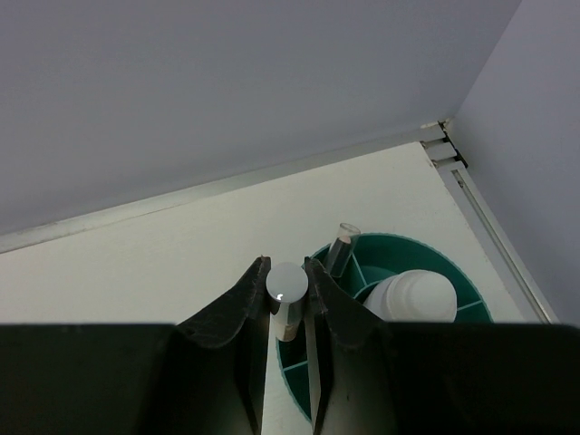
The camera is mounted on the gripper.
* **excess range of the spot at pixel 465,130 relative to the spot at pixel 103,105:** 0.152 metres.
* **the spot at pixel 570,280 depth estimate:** 0.348 metres.
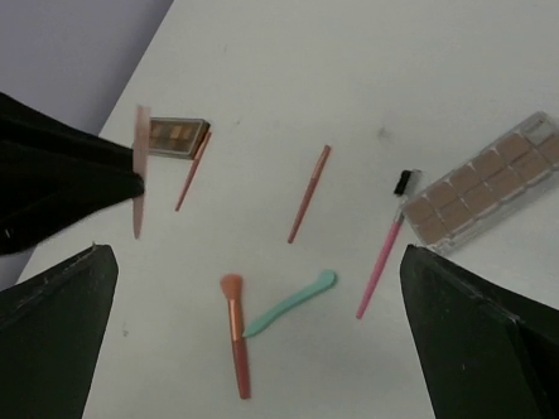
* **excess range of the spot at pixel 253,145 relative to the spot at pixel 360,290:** 0.137 metres.
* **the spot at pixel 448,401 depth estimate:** 0.115 metres.
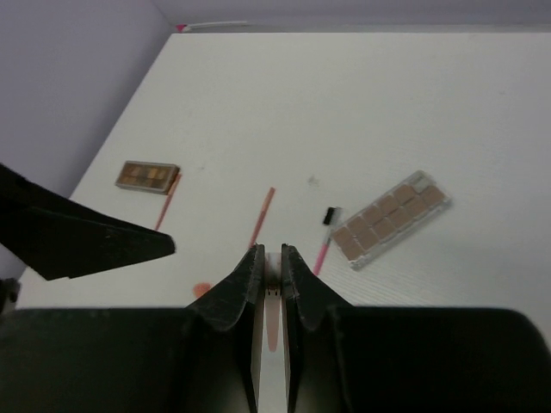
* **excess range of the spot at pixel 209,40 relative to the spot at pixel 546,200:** 0.355 metres.
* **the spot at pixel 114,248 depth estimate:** 0.186 metres.
